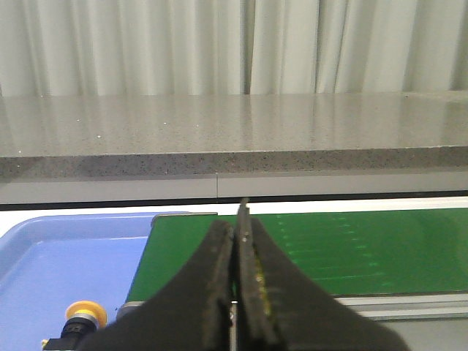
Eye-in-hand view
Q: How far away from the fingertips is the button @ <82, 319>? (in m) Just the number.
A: 0.273
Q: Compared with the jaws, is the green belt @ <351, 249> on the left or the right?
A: right
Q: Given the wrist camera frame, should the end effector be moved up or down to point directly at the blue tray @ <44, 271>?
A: down
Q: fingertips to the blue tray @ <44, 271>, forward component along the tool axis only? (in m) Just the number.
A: 0.269
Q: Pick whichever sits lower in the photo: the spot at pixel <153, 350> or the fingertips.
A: the spot at pixel <153, 350>
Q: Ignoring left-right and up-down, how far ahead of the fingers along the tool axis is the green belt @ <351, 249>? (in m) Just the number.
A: 0.213
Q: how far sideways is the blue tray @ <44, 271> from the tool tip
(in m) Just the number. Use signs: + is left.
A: 0.224
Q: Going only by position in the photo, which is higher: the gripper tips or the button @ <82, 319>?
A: the gripper tips
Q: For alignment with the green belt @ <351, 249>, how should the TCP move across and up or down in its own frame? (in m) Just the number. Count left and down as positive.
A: -0.122, 0.141
